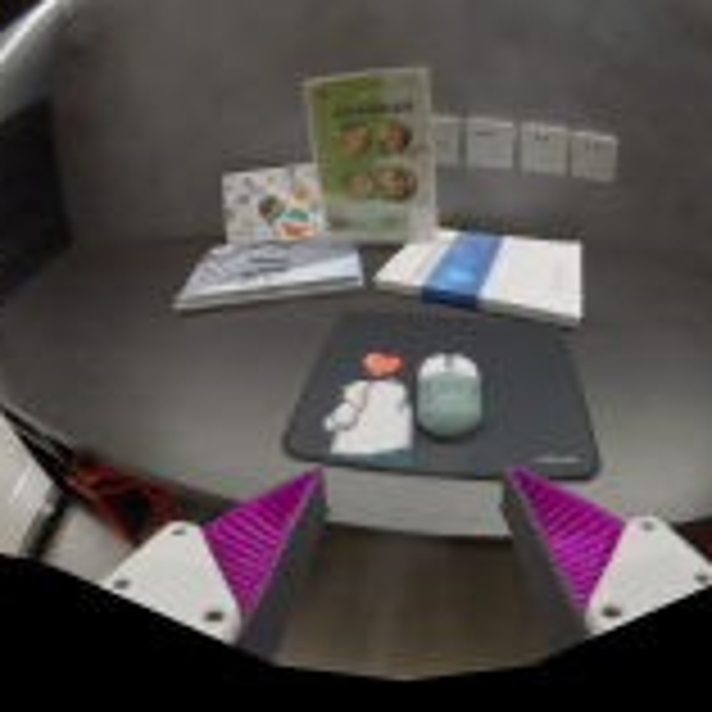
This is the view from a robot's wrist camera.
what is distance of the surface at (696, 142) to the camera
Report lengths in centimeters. 47 cm
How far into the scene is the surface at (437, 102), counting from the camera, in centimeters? 59 cm
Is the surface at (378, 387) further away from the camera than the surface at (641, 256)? nope
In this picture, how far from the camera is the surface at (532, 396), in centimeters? 38 cm
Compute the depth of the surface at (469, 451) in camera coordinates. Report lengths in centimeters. 34 cm
